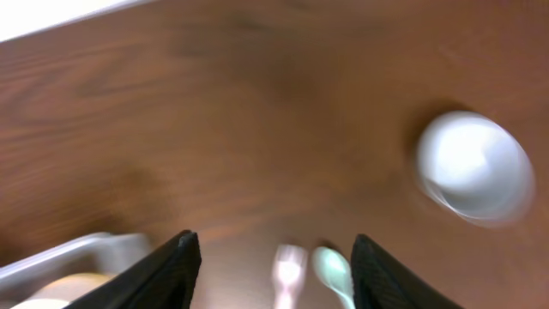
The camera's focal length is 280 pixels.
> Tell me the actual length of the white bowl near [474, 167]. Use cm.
16.6 centimeters
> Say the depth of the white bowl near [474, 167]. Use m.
0.365 meters
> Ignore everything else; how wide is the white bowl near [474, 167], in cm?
11.7 centimeters
